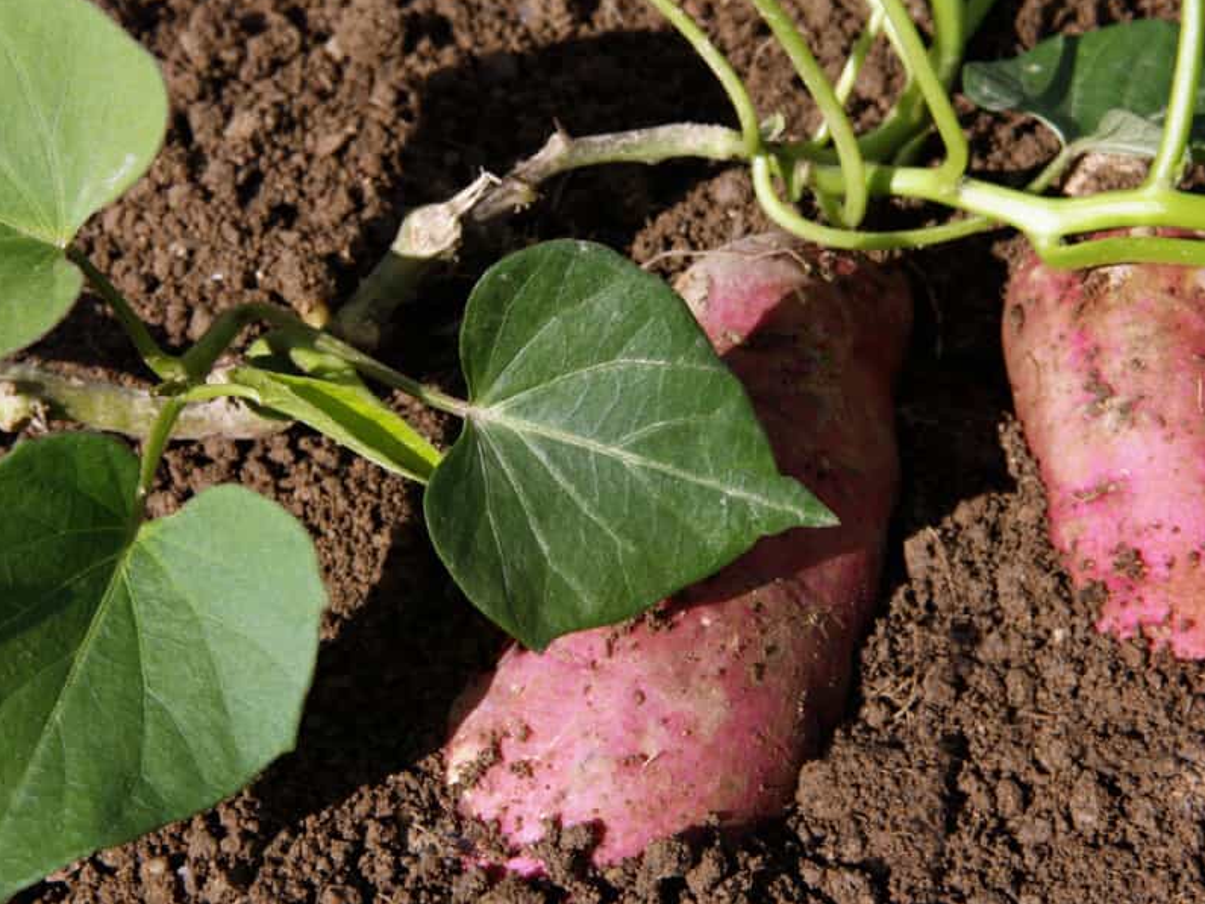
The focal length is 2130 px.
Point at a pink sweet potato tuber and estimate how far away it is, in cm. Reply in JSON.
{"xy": [735, 628], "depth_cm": 50.5}
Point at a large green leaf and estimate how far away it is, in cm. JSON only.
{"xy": [96, 665], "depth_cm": 45.6}
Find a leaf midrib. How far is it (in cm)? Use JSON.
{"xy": [50, 721], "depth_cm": 44.8}
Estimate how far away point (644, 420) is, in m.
0.47
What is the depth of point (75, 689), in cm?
45.3
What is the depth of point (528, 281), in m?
0.48
